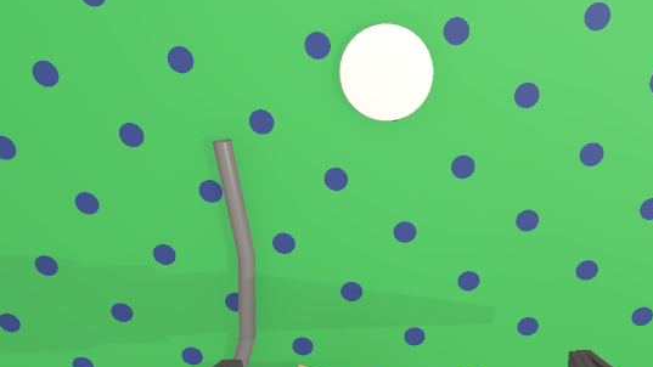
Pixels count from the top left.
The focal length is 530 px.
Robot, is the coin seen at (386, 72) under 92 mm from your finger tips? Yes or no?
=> Yes.
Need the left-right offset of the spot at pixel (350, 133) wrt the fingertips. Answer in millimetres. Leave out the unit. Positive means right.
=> -13
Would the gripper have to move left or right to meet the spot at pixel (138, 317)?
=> left
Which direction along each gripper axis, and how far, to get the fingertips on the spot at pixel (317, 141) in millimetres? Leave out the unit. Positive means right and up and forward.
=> (-21, 51, 18)
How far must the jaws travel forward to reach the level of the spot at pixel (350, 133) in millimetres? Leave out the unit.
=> 18
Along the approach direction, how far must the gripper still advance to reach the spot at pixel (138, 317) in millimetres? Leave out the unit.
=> 18
